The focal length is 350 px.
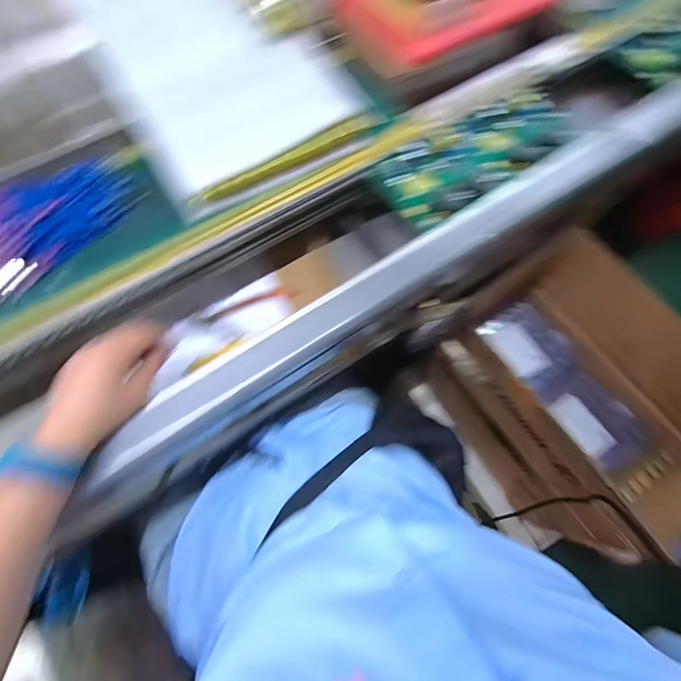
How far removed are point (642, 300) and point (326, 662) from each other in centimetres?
65.4

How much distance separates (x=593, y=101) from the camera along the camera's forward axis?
1.878ft

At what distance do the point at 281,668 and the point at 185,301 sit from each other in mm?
409

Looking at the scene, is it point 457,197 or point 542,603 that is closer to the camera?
point 542,603

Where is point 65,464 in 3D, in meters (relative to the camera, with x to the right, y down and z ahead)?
(-0.218, 0.098, 0.284)

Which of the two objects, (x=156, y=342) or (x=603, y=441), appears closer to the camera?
(x=156, y=342)

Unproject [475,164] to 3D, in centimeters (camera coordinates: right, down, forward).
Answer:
(17.2, -22.4, 43.9)

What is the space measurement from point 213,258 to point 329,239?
0.541 ft

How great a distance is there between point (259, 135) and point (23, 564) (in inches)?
21.95

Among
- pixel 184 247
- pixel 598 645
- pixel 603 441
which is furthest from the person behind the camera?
pixel 603 441

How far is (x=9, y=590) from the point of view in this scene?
0.259 meters

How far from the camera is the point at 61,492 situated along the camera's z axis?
0.925 ft

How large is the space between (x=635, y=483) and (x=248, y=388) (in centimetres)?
65.0

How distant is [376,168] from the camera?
44.1cm

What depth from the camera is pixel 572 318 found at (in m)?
0.678

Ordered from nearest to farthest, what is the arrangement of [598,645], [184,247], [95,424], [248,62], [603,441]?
[598,645], [95,424], [184,247], [248,62], [603,441]

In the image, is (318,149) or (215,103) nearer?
(318,149)

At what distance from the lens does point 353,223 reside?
49.9 cm

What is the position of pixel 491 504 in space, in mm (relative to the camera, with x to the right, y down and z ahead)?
(314, 341, 732)

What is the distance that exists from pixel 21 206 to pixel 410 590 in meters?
0.517

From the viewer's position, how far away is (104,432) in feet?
1.018

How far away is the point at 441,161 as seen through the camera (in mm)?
433

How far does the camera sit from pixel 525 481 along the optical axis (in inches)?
24.60
